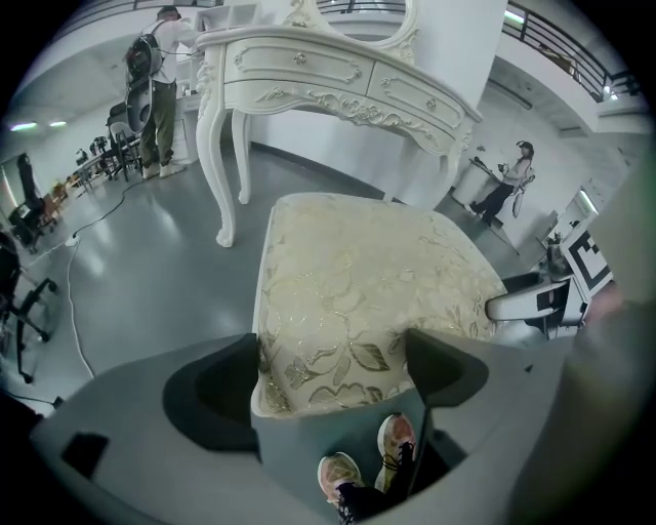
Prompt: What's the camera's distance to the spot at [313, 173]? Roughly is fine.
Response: 143 cm

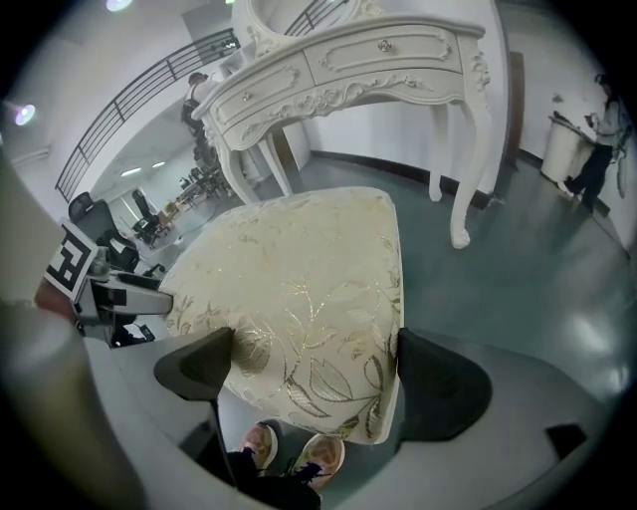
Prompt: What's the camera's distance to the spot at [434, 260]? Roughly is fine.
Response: 54 cm

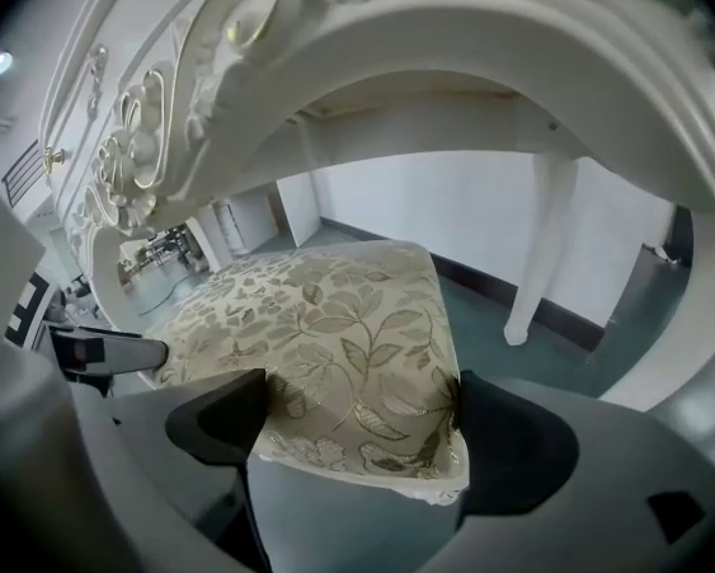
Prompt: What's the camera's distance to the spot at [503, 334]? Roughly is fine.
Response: 56 cm

